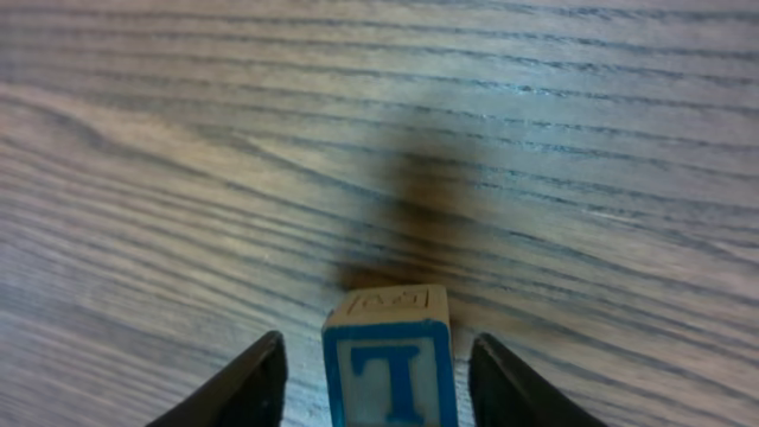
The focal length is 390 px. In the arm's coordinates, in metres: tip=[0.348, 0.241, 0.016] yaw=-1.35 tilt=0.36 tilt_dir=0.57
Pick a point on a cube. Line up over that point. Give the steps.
Cube: pixel (386, 332)
Where the gripper would land: (375, 353)
Error right in the image ≈ 0.004 m
Error up in the image ≈ 0.008 m
Image right, in the arm's axes = (cos(yaw), sin(yaw)) = (cos(-1.35), sin(-1.35)) = (0.219, -0.976)
Image up, in the arm's axes = (-sin(yaw), cos(yaw)) = (0.976, 0.219)
Move = error right × image right + error up × image up = 0.004 × (0.219, -0.976) + 0.008 × (0.976, 0.219) = (0.009, -0.002) m
New position = tip + move = (0.348, 0.241) + (0.009, -0.002) = (0.357, 0.239) m
Distance to move = √(0.009² + (-0.002)²) = 0.009 m
Already lined up (within 0.02 m)? 0.009 < 0.02, so yes
